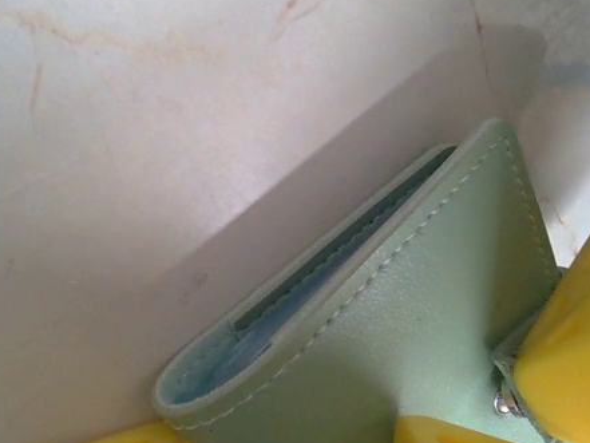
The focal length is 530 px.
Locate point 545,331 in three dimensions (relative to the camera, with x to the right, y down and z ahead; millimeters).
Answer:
(45, 20, 95)

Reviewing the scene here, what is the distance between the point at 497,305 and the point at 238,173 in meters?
0.056

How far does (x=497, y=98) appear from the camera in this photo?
116mm

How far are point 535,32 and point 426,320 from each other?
0.234ft

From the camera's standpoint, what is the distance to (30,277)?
7.3 cm

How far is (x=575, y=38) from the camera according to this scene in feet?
0.413

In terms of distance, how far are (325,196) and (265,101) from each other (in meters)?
0.021

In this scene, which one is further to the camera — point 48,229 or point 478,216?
point 478,216

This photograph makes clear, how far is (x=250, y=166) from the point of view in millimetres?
88

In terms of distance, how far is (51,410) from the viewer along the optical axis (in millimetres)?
78

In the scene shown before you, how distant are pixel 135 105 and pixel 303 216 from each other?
1.37 inches

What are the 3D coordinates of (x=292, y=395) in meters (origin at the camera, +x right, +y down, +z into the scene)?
(0.000, 0.027, 0.080)

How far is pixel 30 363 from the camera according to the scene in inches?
2.96

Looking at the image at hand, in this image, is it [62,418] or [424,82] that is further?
[424,82]

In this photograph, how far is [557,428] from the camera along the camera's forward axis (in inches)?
3.66

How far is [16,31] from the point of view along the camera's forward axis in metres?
0.067

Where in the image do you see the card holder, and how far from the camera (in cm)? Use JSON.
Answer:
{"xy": [388, 315], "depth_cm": 8.7}
